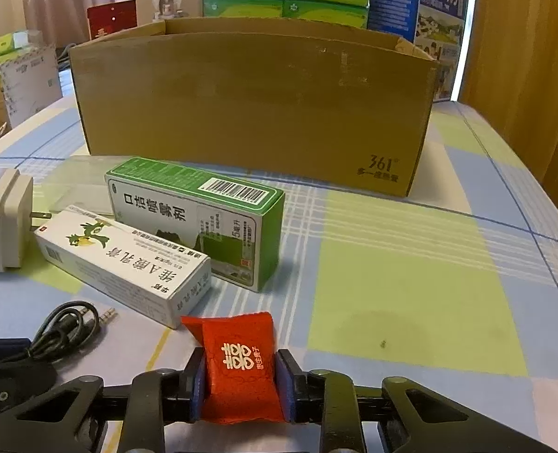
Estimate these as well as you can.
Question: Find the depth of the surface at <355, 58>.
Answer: 24.3 cm

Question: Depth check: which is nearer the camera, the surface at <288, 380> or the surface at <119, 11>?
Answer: the surface at <288, 380>

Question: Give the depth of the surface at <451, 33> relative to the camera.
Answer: 53.2 cm

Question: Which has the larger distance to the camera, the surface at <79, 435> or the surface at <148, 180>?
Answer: the surface at <148, 180>

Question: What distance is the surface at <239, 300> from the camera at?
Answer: 20.2 cm

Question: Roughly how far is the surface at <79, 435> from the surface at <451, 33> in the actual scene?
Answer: 73.9 cm

